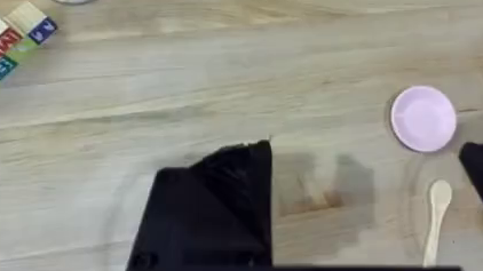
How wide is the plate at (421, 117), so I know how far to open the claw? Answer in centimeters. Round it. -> 7 centimeters
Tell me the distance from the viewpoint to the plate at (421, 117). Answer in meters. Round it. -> 0.40 meters
